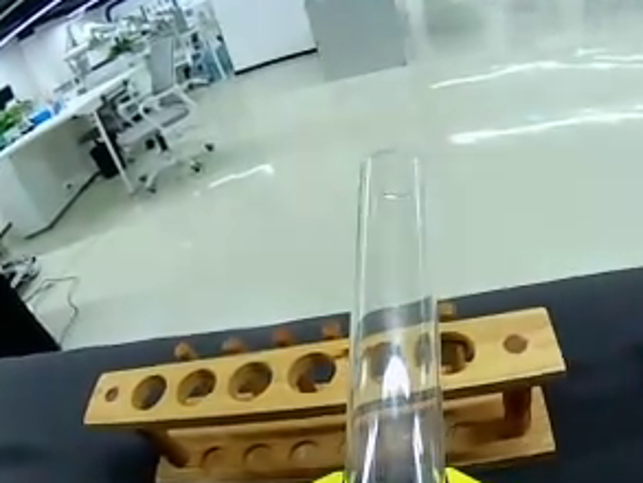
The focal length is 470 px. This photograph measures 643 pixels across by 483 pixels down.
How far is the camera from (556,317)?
0.898 feet

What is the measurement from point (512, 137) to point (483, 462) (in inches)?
88.41

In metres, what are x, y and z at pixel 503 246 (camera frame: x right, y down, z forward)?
(0.636, 0.010, 1.547)

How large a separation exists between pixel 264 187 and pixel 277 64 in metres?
2.86

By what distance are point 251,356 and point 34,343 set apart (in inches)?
77.18

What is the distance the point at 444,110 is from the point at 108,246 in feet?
6.86

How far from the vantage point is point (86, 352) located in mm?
400

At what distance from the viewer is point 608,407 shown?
0.689 feet

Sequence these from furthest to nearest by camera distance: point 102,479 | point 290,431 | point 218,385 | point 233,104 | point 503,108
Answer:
point 233,104 > point 503,108 > point 102,479 > point 290,431 > point 218,385

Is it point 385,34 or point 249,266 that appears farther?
point 385,34

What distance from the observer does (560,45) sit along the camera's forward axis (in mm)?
3196

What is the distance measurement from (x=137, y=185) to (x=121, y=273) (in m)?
1.07

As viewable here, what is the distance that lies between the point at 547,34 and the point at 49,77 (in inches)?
232.98

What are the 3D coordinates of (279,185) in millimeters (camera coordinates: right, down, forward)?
(-217, -288, 2370)

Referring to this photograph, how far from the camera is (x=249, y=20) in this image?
4.50m

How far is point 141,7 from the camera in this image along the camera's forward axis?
4.99 metres

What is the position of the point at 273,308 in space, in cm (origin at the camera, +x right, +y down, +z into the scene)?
(-17.1, 23.0, 160.9)

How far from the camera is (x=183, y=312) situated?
1755 mm

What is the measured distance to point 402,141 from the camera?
240.9 cm

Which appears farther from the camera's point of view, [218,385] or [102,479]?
[102,479]

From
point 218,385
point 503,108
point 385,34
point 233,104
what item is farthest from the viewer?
point 233,104

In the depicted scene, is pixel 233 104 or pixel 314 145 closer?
pixel 314 145

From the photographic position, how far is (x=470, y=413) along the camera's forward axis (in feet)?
0.73
